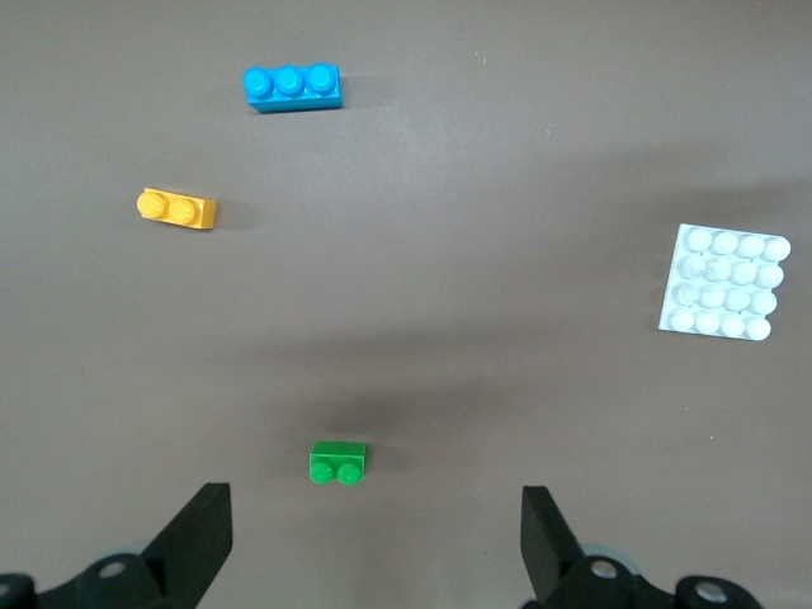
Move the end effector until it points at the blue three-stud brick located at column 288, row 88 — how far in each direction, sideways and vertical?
4.3 in left; 9.9 in up
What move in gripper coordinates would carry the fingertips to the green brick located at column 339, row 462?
2.8 in left; 5.8 in down; 15.2 in forward
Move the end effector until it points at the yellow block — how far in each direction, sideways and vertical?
9.6 in left; 5.5 in up
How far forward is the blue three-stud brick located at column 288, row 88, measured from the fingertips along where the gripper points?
13.4 in
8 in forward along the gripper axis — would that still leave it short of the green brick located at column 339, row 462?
yep
